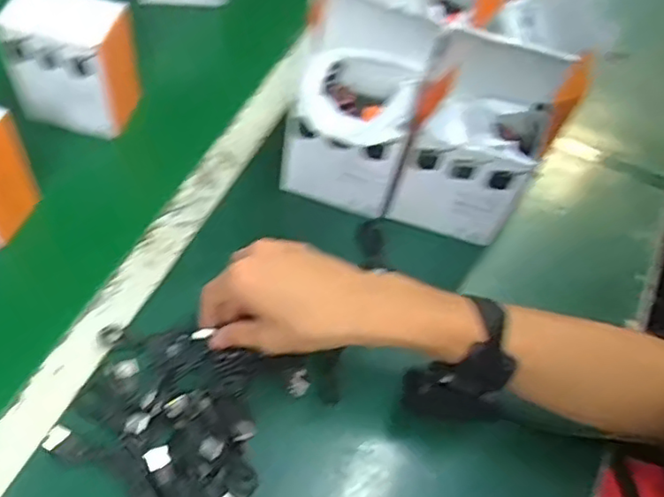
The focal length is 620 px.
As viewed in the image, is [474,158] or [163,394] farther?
[474,158]

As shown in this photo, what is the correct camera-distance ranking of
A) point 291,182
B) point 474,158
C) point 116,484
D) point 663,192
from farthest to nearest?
1. point 663,192
2. point 291,182
3. point 474,158
4. point 116,484

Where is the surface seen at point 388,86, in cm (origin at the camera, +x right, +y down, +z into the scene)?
(4.4, -13.2, 54.5)

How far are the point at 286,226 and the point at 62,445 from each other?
0.971ft

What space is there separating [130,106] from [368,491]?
43.4cm

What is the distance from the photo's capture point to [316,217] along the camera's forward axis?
24.08 inches

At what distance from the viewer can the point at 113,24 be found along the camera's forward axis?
566 mm

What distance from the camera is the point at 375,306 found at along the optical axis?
43.6 cm

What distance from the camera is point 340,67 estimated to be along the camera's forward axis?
530 millimetres

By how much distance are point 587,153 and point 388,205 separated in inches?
9.44

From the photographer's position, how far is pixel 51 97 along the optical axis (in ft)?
1.923

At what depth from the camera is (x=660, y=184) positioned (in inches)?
26.65

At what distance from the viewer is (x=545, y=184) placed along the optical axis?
0.680 metres

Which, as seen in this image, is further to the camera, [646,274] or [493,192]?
[646,274]

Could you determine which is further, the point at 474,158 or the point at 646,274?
the point at 646,274

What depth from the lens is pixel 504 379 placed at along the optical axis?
1.447 ft

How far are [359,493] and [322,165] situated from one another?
0.924 feet

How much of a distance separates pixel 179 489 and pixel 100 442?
0.224ft

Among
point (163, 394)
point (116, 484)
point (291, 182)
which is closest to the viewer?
point (116, 484)

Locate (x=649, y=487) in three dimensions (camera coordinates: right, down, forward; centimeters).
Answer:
(36.5, 28.0, 74.8)

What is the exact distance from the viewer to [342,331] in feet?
1.407

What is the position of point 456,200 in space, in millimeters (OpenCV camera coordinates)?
(107, -40, 574)

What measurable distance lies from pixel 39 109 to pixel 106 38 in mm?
106
